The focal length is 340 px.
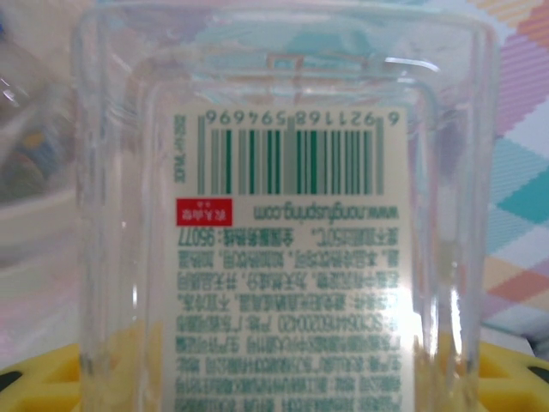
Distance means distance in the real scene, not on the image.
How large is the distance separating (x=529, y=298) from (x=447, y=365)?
0.743m

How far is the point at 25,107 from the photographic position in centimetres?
32.7

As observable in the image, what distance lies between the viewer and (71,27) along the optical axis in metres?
0.291

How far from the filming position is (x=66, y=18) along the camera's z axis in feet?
0.943

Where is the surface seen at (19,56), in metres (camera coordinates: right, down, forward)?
(-0.227, -0.137, 0.303)

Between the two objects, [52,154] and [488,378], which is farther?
[52,154]

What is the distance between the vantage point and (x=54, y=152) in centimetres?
34.0

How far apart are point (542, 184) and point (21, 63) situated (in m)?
0.611

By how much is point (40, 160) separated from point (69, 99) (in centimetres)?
7.0

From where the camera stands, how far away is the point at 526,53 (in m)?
0.324

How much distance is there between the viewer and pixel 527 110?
1.197 feet

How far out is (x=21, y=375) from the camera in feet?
0.207

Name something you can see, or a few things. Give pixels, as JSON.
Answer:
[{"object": "clear barcode-labelled bottle", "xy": [283, 215]}]

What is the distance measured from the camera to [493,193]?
0.455 meters

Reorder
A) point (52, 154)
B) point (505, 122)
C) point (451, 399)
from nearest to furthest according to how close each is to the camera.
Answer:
point (451, 399)
point (52, 154)
point (505, 122)

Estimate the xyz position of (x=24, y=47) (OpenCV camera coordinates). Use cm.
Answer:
(-22.0, -14.3, 30.0)

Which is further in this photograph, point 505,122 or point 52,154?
point 505,122

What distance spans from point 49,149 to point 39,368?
33.7cm
